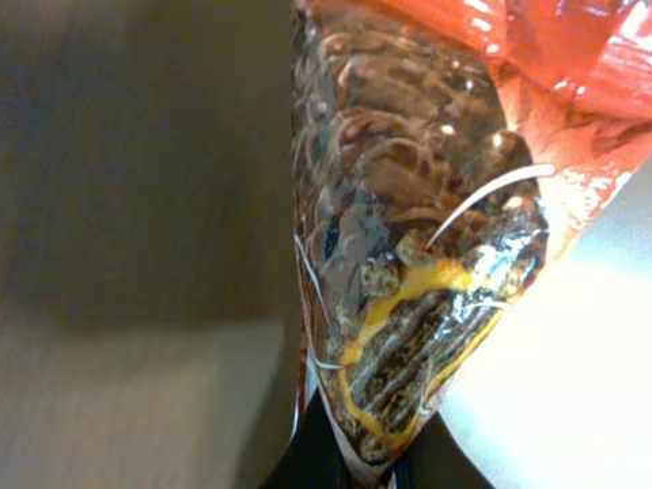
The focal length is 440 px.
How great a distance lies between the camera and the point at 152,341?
4.75 inches

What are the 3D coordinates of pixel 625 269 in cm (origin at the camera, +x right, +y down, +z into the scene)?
(8.7, 0.7, 12.0)

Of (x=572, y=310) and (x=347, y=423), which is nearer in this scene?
(x=347, y=423)

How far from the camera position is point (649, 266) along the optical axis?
12.1 centimetres

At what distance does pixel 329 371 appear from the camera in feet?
0.215

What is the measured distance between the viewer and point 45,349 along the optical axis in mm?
120

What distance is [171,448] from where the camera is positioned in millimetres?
126

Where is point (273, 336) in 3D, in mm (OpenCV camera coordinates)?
(-14, 25, 122)

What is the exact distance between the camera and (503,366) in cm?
12.5

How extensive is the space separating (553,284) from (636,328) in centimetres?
3.2

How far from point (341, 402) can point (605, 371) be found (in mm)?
105

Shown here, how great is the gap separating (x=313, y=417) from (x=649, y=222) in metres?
0.110

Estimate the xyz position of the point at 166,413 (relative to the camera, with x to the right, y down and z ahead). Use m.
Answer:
(-0.043, 0.046, 0.124)

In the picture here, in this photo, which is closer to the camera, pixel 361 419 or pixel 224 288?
pixel 361 419

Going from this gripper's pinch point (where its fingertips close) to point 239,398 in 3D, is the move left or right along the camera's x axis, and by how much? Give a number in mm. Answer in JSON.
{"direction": "left", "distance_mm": 31}

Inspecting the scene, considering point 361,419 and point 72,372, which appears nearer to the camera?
point 361,419

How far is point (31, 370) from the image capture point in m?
0.121

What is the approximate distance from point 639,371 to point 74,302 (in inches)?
6.42

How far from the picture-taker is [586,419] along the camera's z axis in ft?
0.428

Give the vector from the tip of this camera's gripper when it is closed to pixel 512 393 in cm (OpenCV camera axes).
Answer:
(4.8, 1.0, 3.2)

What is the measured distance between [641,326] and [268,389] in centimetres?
11.2

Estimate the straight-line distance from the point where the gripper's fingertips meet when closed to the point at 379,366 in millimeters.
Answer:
35

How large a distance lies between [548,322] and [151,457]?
11.8 centimetres

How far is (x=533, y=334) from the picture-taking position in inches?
4.86

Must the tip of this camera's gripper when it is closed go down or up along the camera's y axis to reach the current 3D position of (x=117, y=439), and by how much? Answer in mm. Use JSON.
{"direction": "down", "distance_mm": 20}
